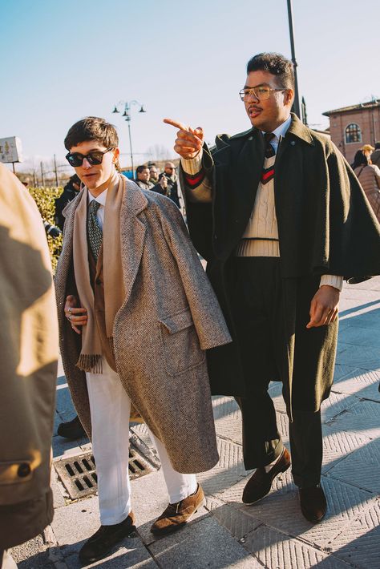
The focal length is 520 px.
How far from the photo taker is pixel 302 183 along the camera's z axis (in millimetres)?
2529

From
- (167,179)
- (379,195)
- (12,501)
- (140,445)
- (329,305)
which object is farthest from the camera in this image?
(167,179)

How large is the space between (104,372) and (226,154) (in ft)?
4.33

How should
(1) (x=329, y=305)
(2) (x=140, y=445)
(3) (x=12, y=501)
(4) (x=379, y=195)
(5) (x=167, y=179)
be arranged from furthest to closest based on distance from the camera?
(5) (x=167, y=179) > (4) (x=379, y=195) > (2) (x=140, y=445) > (1) (x=329, y=305) > (3) (x=12, y=501)

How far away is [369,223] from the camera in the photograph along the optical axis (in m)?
2.58

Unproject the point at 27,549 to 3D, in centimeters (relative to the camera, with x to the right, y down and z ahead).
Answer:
(-81, 132, 260)

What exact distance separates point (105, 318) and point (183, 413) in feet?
1.94

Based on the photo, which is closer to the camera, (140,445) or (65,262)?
(65,262)

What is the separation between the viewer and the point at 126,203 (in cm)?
253

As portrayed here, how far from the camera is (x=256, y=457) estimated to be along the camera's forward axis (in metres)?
2.86

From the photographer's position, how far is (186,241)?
2.55 metres

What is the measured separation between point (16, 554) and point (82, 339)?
3.64ft

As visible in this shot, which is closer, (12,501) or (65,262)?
(12,501)

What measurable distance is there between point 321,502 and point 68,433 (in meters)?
2.03

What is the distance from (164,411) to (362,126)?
6126cm

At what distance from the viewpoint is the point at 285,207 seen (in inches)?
99.3

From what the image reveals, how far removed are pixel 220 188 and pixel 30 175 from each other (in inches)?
1785

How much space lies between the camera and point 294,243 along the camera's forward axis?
8.22 feet

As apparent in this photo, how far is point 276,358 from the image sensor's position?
272 cm

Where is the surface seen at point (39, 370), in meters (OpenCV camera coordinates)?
(-0.38, 0.22, 1.33)

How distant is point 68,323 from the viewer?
2.71 m

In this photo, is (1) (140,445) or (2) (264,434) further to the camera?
(1) (140,445)

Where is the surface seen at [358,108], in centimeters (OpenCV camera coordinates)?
(1851, -1930, 5725)
